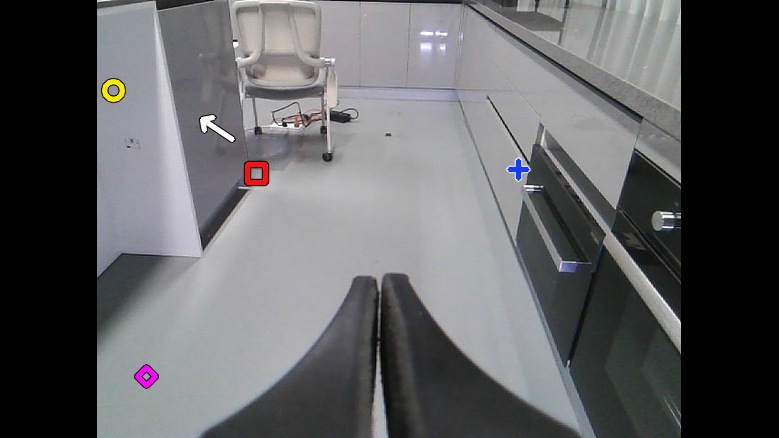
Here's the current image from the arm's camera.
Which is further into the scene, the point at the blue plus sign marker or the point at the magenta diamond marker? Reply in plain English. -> For the point at the blue plus sign marker versus the point at the magenta diamond marker, the deeper object is the point at the blue plus sign marker.
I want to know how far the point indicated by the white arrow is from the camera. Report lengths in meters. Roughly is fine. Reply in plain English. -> The image puts the point indicated by the white arrow at a depth of 1.7m.
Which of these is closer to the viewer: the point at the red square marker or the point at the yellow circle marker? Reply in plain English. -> Between the point at the yellow circle marker and the point at the red square marker, the nearer to the camera turns out to be the point at the yellow circle marker.
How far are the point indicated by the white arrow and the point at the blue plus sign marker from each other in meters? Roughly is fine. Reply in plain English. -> A string stretched from the point indicated by the white arrow to the point at the blue plus sign marker would measure 1.2m.
